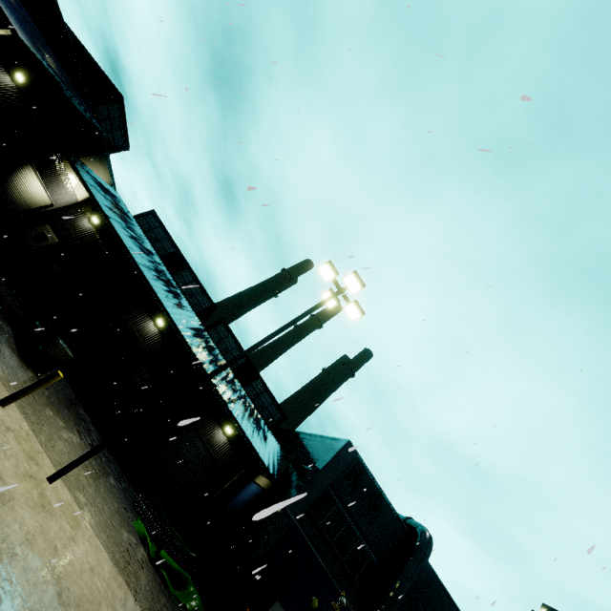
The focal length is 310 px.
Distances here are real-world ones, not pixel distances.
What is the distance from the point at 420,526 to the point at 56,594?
19.6 meters

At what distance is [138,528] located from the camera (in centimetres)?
1126

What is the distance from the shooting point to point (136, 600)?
7.89m

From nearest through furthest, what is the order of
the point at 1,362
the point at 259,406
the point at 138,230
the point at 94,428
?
the point at 1,362 → the point at 94,428 → the point at 138,230 → the point at 259,406

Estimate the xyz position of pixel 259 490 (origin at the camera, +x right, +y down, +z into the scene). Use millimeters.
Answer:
(-3034, 12103, 20016)

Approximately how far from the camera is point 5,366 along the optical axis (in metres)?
8.88

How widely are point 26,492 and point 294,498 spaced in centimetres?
755

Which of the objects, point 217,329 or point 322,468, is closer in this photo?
point 322,468

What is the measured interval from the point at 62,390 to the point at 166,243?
1788 cm

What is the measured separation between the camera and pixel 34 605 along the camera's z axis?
14.3ft

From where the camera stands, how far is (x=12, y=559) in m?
4.47

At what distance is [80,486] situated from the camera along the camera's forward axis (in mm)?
8852

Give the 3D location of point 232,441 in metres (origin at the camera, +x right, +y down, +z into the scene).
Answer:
(-5.41, 10.07, 22.61)

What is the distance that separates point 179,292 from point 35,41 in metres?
15.5

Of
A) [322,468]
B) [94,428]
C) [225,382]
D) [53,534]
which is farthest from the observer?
[225,382]

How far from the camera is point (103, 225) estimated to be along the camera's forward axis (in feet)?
76.7

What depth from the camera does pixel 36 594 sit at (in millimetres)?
4508

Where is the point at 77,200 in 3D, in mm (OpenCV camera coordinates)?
(-17049, -7899, 22875)

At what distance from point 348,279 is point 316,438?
1547 centimetres

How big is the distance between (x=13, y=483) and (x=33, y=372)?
6.96 metres

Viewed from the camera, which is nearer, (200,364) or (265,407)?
(200,364)

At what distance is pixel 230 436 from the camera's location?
2266 centimetres

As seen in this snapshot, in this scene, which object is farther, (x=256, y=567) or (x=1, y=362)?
(x=256, y=567)
